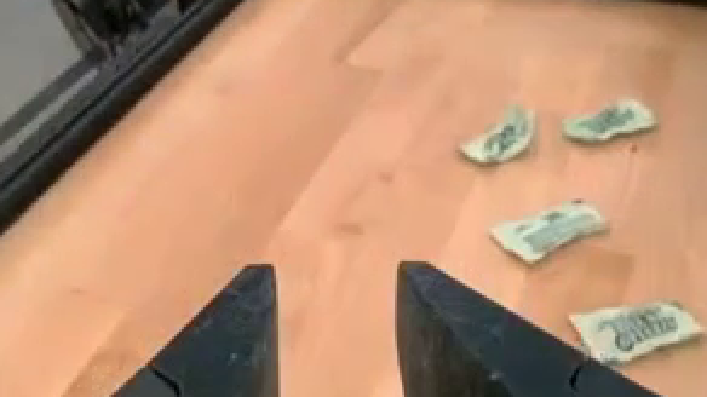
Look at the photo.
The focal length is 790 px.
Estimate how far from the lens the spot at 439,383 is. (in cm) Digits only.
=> 9.1
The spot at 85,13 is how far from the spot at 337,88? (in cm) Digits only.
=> 160.3
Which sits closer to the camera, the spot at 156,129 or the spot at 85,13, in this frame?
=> spot at 156,129
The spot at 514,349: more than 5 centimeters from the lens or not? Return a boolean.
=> True
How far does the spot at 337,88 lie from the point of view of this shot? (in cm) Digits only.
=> 59.2
